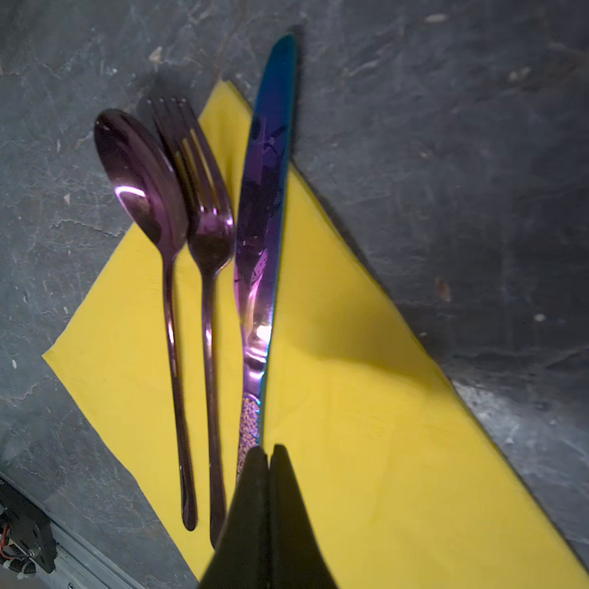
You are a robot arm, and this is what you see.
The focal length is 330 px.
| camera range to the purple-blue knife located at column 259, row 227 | 11.9 centimetres |
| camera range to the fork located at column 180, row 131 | 11.6 centimetres |
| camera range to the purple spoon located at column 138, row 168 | 11.7 centimetres |
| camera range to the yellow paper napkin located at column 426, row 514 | 12.2 centimetres |
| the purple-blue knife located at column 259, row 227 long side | 16.3 centimetres |
